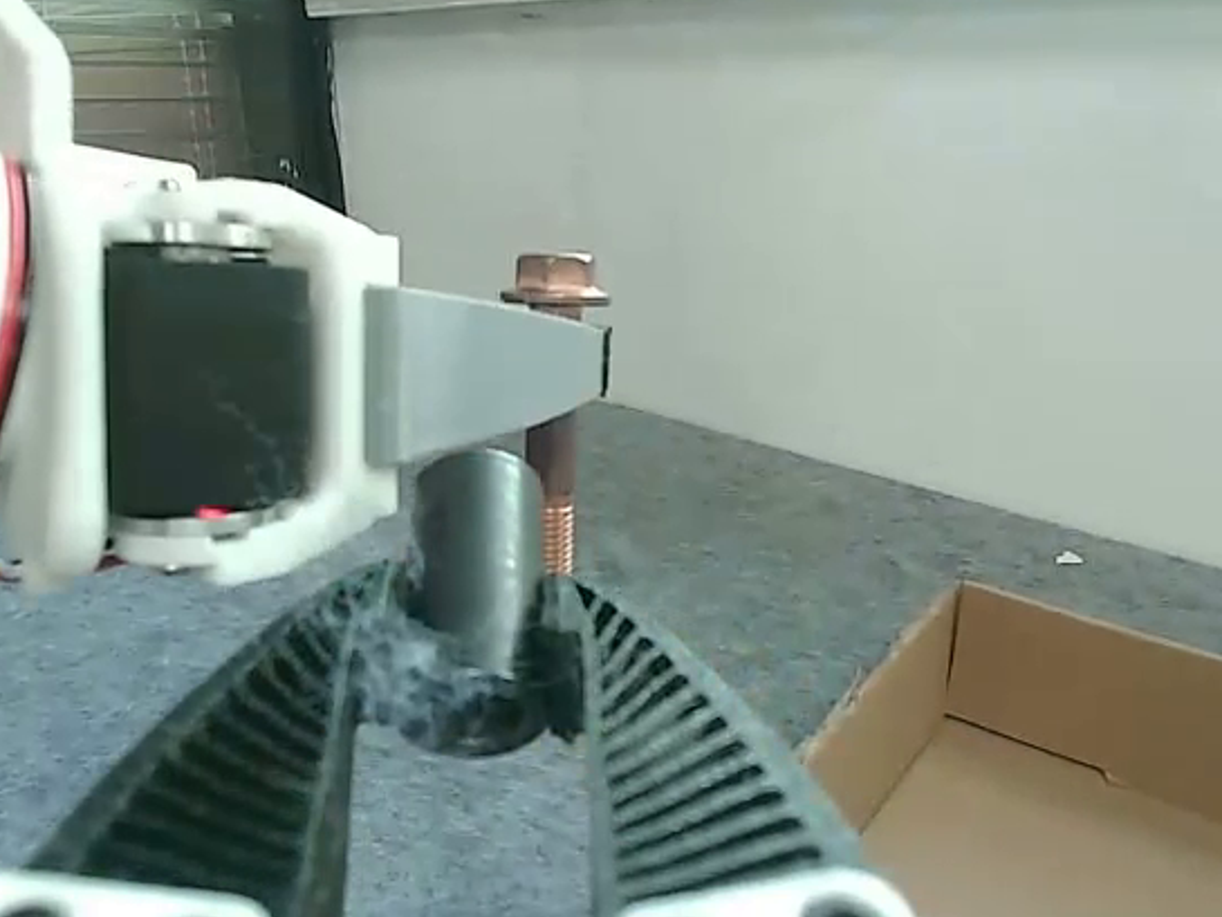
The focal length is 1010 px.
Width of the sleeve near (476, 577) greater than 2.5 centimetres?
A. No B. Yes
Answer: A
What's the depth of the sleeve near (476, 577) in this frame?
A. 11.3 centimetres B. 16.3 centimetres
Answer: A
